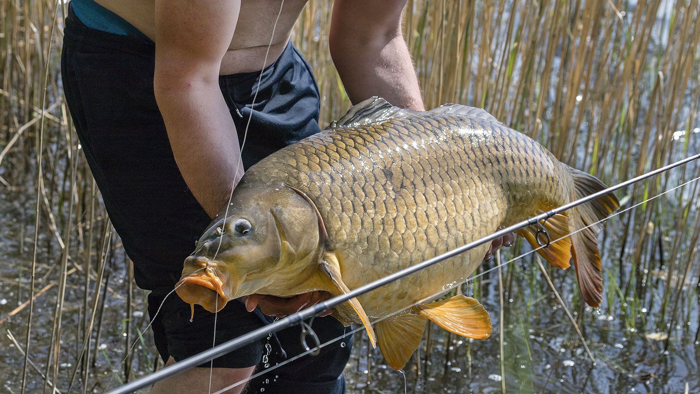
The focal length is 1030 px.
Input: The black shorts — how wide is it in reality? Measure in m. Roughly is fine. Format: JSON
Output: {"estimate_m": 0.4}
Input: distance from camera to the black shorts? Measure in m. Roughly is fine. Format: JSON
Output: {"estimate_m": 1.9}
